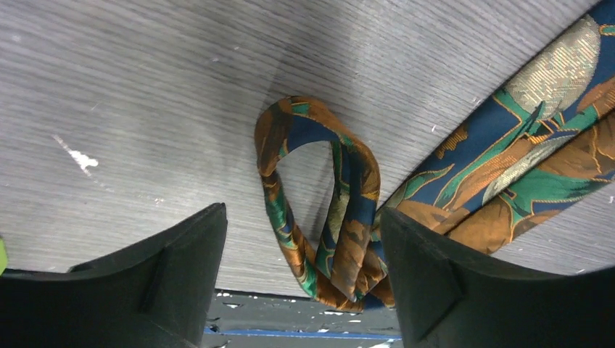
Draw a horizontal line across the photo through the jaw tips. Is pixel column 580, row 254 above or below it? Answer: below
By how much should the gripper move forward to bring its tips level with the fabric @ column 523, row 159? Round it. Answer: 3 centimetres
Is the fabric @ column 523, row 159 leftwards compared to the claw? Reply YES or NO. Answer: NO
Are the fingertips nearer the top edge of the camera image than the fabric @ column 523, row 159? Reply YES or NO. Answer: NO
